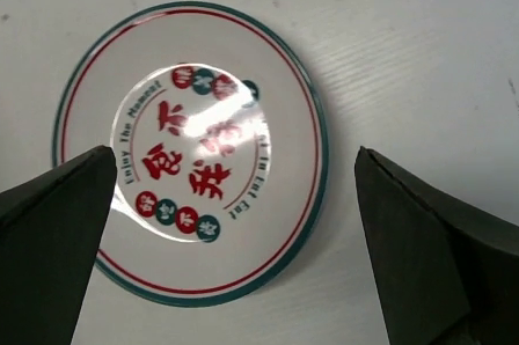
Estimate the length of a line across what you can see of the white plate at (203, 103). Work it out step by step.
Real size ≈ 19.7 cm
Edge pixels: (136, 14), (253, 288)
Apparent size = √((253 − 136)² + (288 − 14)²) = 298 px
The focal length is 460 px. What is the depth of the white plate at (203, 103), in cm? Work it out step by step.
Distance = focal length × real size / apparent size = 460 × 19.7 / 298 = 30.4 cm
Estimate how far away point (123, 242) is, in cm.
31.9
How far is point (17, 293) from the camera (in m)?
0.089
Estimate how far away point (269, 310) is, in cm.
30.9
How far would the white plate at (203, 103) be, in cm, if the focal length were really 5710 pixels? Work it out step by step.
Distance = focal length × real size / apparent size = 5710 × 19.7 / 298 = 377.5 cm
